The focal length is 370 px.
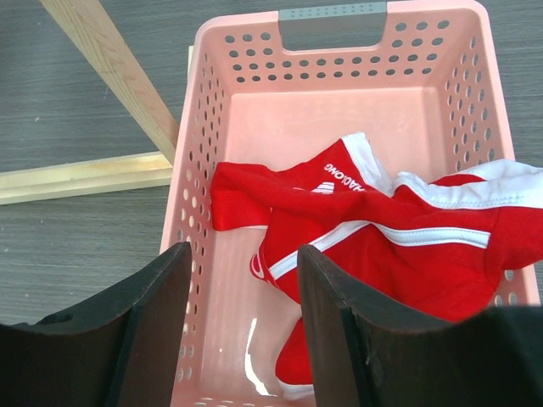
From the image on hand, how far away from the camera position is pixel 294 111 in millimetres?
348

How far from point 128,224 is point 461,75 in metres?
0.302

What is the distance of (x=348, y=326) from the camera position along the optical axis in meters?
0.076

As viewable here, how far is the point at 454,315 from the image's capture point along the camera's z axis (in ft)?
0.675

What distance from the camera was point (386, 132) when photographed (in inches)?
12.96

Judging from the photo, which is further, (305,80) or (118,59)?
(305,80)

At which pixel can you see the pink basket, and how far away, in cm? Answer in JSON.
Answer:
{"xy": [233, 68], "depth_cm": 33.0}

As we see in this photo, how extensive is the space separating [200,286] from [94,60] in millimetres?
171

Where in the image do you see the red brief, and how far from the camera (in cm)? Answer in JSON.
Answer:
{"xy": [403, 247], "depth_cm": 20.6}

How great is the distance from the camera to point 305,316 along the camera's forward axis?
0.126 metres

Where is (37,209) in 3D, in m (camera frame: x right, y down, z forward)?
(-0.231, 0.006, 0.346)

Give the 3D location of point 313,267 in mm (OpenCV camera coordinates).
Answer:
(13, 20, 115)

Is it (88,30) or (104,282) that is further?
(104,282)

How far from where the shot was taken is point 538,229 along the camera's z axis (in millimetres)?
186

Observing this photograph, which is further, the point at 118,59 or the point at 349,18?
the point at 349,18

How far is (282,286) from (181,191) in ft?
0.311

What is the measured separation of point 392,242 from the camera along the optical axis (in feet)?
0.685

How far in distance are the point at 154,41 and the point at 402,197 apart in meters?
0.328

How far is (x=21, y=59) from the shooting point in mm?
424
